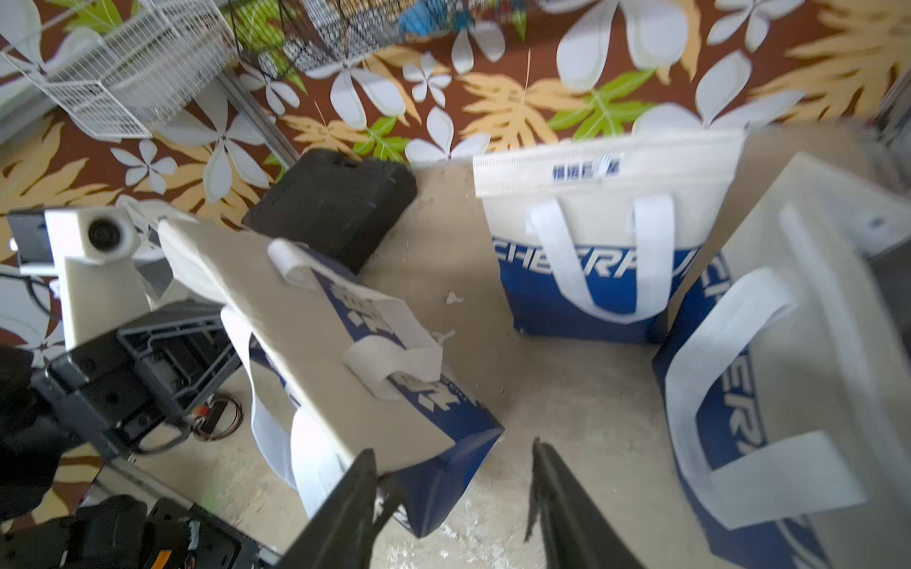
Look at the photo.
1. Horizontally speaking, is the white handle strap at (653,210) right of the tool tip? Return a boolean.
true
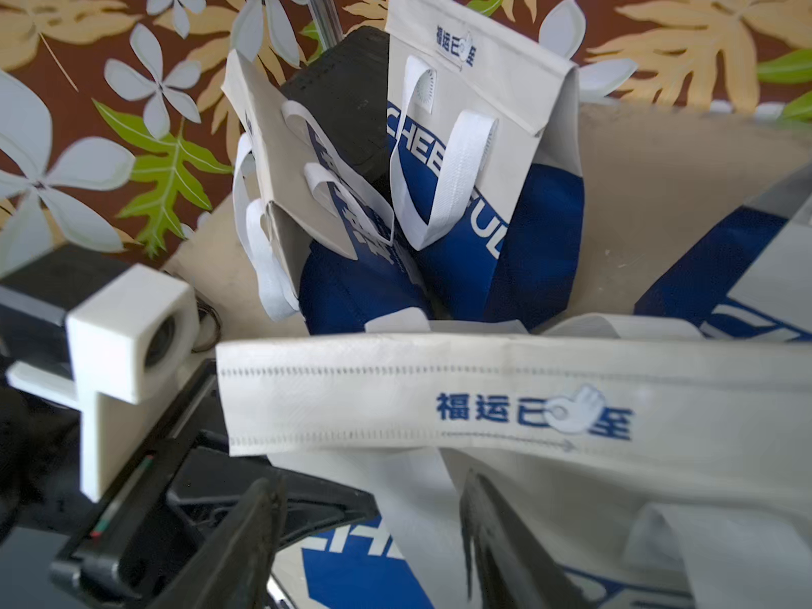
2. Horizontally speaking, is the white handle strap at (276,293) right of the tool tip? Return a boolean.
false
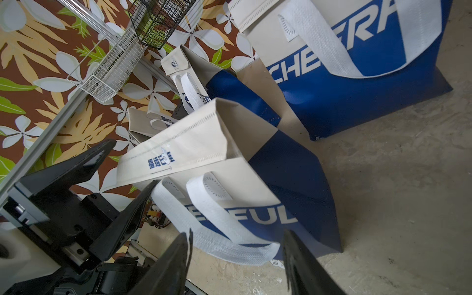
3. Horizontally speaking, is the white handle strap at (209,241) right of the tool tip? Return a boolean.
false
